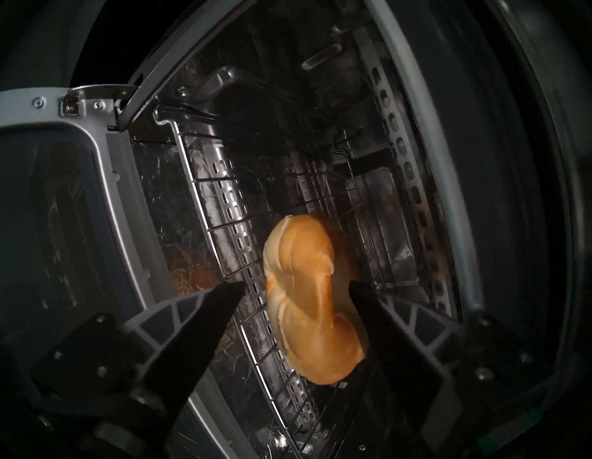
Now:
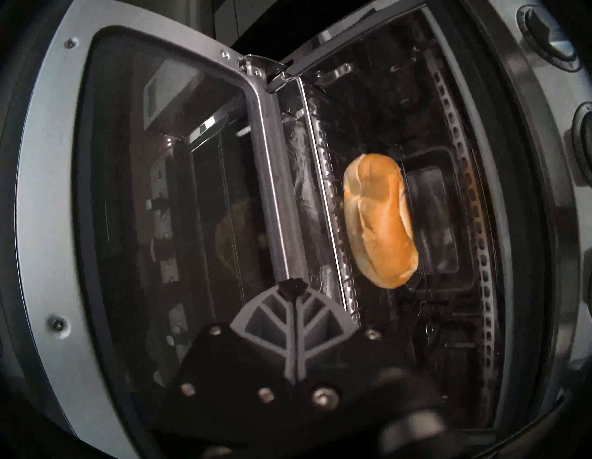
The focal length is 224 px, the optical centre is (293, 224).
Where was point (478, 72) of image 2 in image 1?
[472, 95]
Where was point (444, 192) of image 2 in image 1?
[397, 197]
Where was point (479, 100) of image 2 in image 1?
[466, 166]
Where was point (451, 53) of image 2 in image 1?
[403, 42]
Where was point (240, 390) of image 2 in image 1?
on the gripper
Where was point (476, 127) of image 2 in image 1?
[452, 224]
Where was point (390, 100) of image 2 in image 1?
[316, 103]
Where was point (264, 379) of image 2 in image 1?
on the gripper
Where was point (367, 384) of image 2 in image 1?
on the gripper
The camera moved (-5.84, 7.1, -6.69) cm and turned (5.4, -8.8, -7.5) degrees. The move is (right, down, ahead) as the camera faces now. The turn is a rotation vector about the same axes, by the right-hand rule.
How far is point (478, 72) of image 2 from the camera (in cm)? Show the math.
Same point in image 1: (472, 95)
Lens distortion: too large to triangulate
Depth ≈ 10.8 cm
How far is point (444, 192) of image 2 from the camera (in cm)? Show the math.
Same point in image 1: (397, 197)
Lens distortion: too large to triangulate
Depth ≈ 38.3 cm
